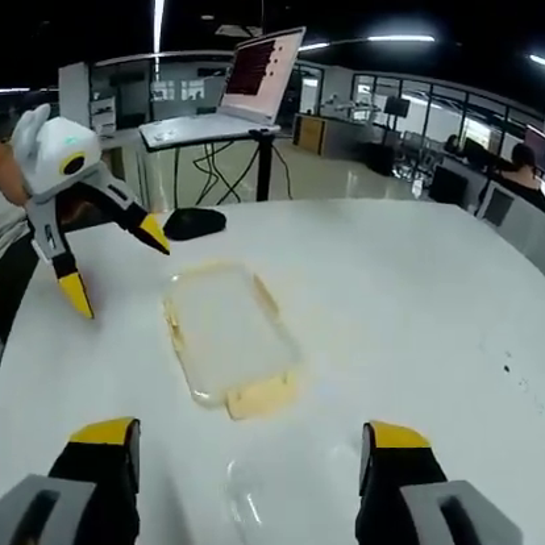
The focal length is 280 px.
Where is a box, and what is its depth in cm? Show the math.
Position in the image: (228, 335)
Edge pixels: (179, 360), (282, 321)
Span in pixels = √((282 − 179)² + (360 − 321)²) = 110 px
Physical span ≈ 11.3 cm
Distance = focal length × physical span ÷ span in pixels = 280 × 11.3 ÷ 110 = 28.8 cm
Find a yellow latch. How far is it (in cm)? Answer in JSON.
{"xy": [261, 398], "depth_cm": 21.9}
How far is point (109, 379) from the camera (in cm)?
22.4
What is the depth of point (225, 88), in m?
0.639
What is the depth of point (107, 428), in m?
0.086
